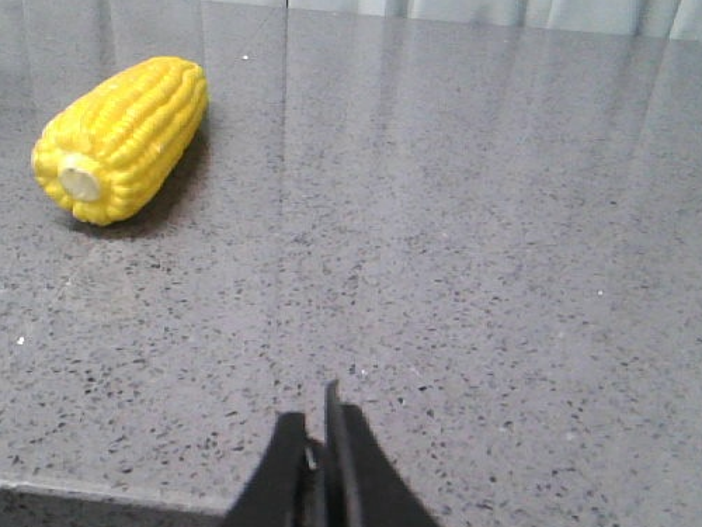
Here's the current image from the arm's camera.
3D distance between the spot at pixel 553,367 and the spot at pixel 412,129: 9.1 inches
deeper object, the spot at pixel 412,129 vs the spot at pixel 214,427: the spot at pixel 412,129
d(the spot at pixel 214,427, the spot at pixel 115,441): 1.1 inches
